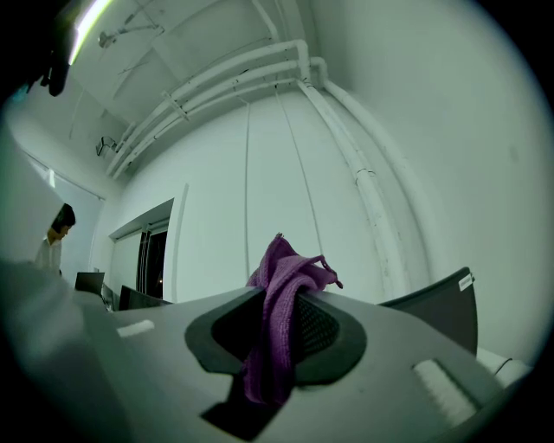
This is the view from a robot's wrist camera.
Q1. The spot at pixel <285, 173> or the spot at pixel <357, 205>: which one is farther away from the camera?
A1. the spot at pixel <285, 173>

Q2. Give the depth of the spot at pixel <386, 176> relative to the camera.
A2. 484 mm

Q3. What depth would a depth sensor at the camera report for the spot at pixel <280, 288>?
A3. 89 mm

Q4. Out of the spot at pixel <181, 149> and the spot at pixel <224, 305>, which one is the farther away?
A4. the spot at pixel <181, 149>

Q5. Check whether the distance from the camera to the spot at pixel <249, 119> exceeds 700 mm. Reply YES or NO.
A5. YES

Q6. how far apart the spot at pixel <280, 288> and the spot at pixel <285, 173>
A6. 620 mm

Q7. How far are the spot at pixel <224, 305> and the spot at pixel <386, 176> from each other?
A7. 725 mm

